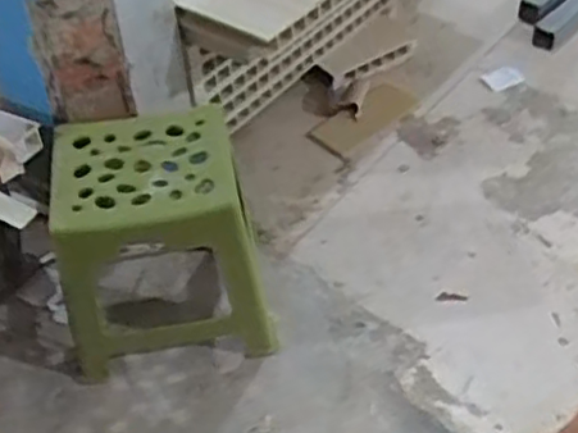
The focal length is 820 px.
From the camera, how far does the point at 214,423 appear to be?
4.127 feet

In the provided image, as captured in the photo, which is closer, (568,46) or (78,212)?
(78,212)

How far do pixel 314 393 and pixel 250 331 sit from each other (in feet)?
0.469

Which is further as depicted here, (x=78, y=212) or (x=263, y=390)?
(x=263, y=390)

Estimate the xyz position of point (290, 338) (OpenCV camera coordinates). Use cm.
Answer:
(0.2, 20.0, 133.6)

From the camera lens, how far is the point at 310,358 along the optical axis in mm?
1310

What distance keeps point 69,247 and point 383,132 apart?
2.530 feet

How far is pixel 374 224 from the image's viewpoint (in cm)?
150.7

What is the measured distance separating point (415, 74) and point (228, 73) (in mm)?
460

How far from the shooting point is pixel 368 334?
1.325m

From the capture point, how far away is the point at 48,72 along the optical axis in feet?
4.141

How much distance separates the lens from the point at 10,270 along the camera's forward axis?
4.552 feet

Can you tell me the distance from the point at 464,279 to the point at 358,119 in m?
0.432

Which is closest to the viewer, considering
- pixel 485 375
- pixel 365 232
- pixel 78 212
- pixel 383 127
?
pixel 78 212

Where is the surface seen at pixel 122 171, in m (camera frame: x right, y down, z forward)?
(-0.242, -0.066, 1.185)

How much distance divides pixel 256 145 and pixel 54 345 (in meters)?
0.542

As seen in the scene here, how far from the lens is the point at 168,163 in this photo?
1187 mm

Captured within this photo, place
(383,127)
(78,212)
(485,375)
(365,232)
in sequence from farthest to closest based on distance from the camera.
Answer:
(383,127)
(365,232)
(485,375)
(78,212)

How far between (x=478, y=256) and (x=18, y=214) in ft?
2.523

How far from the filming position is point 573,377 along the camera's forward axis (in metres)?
1.225

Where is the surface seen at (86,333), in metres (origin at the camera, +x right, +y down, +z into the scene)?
(-0.322, 0.187, 1.296)

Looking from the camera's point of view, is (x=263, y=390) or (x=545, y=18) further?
(x=545, y=18)

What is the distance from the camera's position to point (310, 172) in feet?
5.246
